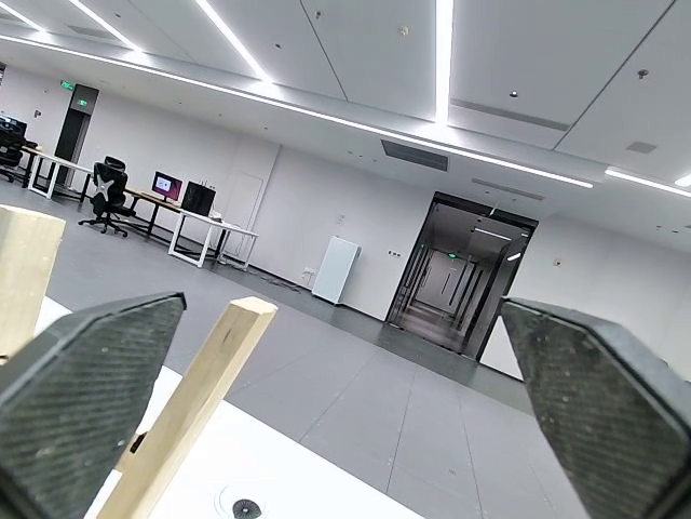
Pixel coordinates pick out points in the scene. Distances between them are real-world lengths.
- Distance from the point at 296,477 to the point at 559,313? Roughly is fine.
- 0.41 m
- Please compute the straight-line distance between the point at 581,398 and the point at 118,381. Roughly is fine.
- 0.09 m
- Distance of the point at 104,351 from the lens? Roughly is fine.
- 0.06 m
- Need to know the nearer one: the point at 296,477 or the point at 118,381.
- the point at 118,381
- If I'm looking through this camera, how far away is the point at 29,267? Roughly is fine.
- 0.22 m
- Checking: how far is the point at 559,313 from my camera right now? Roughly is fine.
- 0.07 m
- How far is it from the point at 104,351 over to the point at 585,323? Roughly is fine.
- 0.09 m
